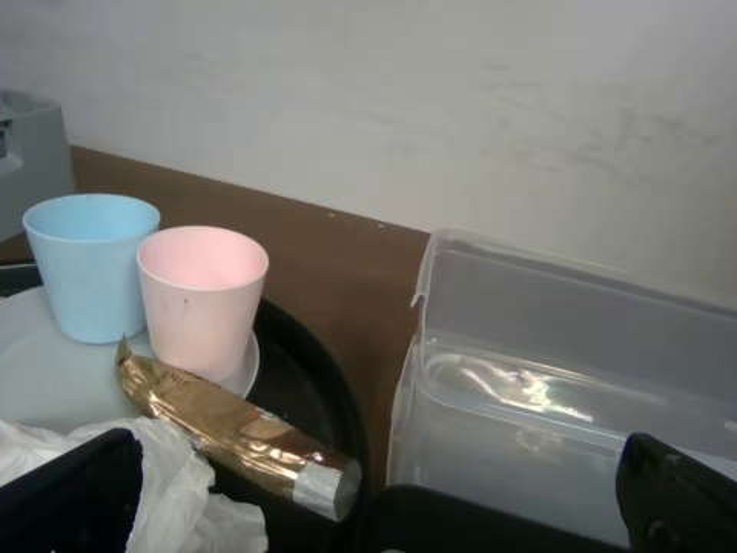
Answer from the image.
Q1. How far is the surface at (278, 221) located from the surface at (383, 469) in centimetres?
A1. 34.7

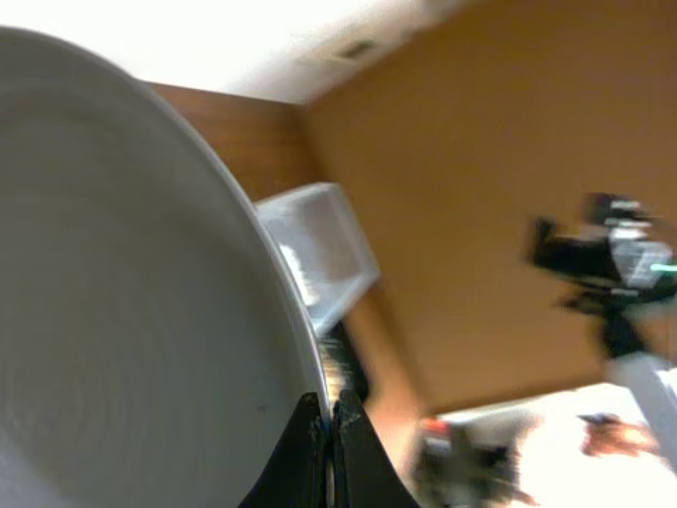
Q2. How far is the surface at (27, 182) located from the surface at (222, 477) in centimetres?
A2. 10.2

